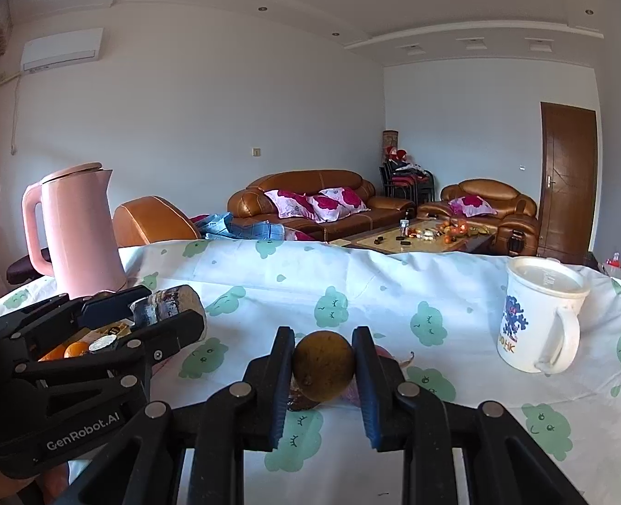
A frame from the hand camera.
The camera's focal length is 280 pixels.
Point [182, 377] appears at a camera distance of 23.2 centimetres.
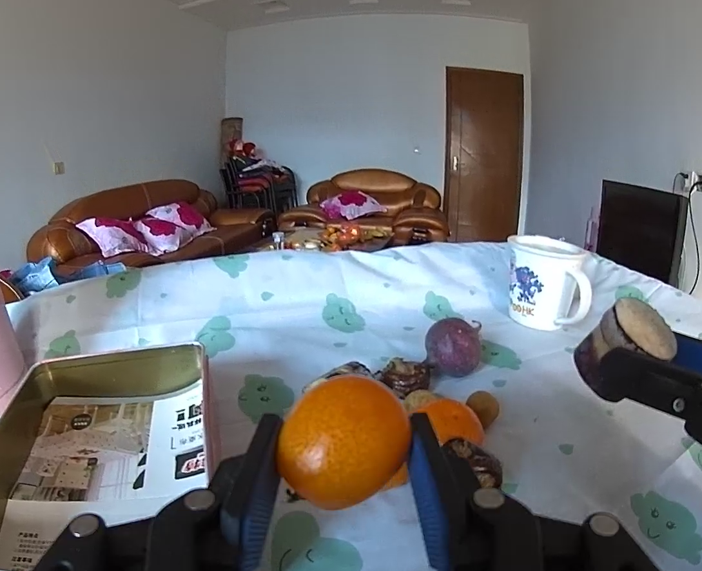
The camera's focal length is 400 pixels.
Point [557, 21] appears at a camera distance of 269.2 centimetres.
